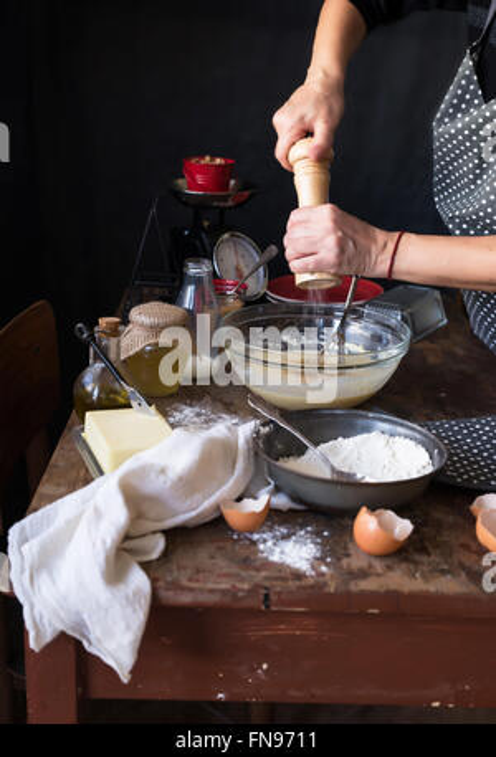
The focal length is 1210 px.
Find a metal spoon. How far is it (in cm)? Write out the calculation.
Pixel: (300, 437)
Opposite edges: (248, 394), (356, 481)
Apparent size = sqrt((356 - 248)**2 + (481 - 394)**2) = 139 px
True size ~ 15.2 cm
Distance = focal length * true size / apparent size = 1210 * 15.2 / 139 = 132.3 cm
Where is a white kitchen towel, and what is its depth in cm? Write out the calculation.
Pixel: (118, 537)
Opposite edges: (28, 633), (253, 422)
Apparent size = sqrt((253 - 28)**2 + (633 - 422)**2) = 308 px
True size ~ 29.1 cm
Distance = focal length * true size / apparent size = 1210 * 29.1 / 308 = 114.3 cm
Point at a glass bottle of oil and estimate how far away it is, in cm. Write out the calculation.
Pixel: (100, 376)
Opposite edges: (83, 422), (111, 318)
Apparent size = sqrt((111 - 83)**2 + (422 - 318)**2) = 108 px
True size ~ 12.3 cm
Distance = focal length * true size / apparent size = 1210 * 12.3 / 108 = 137.8 cm
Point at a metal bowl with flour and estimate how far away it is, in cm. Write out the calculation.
Pixel: (343, 490)
Opposite edges: (257, 452), (442, 466)
Apparent size = sqrt((442 - 257)**2 + (466 - 452)**2) = 186 px
True size ~ 18.7 cm
Distance = focal length * true size / apparent size = 1210 * 18.7 / 186 = 121.7 cm
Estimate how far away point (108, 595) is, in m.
1.098
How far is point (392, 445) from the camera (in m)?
1.277
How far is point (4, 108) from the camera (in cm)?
196.9
